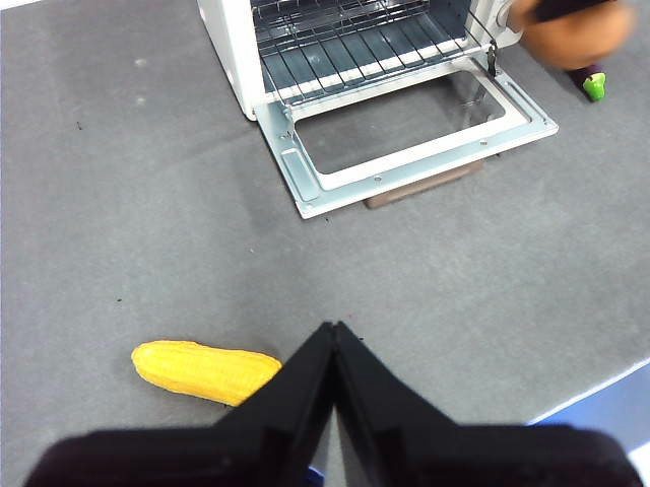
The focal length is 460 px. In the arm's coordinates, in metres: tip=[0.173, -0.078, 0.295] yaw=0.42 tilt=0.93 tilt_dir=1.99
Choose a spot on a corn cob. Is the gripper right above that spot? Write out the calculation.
Corn cob: pixel (204, 370)
Going straight down, the gripper lands at: (338, 478)
Offset right in the picture ≈ -0.106 m
Offset up in the picture ≈ 0.074 m
Picture right, in the arm's axes = (cos(yaw), sin(yaw)) = (cos(0.42), sin(0.42)) = (0.913, 0.408)
Picture up, in the arm's axes = (-sin(yaw), cos(yaw)) = (-0.408, 0.913)
Move = offset right × picture right + offset up × picture up = -0.106 × (0.913, 0.408) + 0.074 × (-0.408, 0.913) = (-0.127, 0.024) m
New position = tip + move = (0.173, -0.078) + (-0.127, 0.024) = (0.046, -0.054) m
Distance to move = √((-0.127)² + 0.024²) = 0.129 m
Lined up (within 0.02 m)? 0.129 ≥ 0.02, so no
